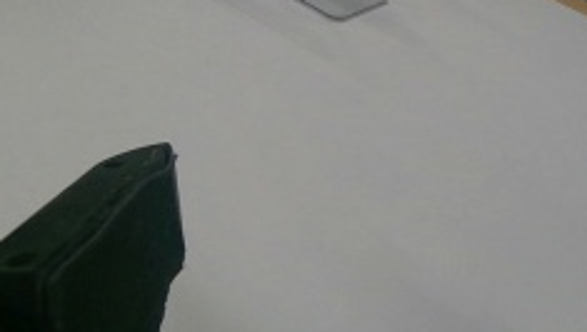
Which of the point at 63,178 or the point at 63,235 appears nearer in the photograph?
the point at 63,235

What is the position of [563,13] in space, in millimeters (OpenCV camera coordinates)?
(208, -118, 389)

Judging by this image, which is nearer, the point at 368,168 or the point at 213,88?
the point at 368,168

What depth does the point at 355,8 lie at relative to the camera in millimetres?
319

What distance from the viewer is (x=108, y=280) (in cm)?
7.3

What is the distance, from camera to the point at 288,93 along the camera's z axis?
0.826 feet

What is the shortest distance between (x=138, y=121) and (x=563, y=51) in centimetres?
27.3

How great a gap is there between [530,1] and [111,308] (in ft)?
1.337

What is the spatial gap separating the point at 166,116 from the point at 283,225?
0.232 feet

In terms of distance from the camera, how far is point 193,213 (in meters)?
0.192

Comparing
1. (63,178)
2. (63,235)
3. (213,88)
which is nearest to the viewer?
(63,235)

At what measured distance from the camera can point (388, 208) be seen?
0.678 ft

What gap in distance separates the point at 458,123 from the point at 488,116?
0.021 meters

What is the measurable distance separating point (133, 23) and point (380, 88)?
0.409 ft

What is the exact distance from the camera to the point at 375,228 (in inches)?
7.81

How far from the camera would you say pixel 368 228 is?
19.8 cm

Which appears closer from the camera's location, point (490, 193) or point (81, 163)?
point (81, 163)

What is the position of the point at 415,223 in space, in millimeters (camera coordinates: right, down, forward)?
(47, 22, 203)

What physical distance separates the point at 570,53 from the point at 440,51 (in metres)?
0.103

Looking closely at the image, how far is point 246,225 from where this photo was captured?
19.1 centimetres

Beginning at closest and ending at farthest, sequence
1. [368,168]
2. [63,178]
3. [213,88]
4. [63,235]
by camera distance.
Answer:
[63,235] < [63,178] < [368,168] < [213,88]

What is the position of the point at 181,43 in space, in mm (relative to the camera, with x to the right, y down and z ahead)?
(-53, -59, 266)

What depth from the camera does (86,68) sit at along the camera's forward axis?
0.786 feet
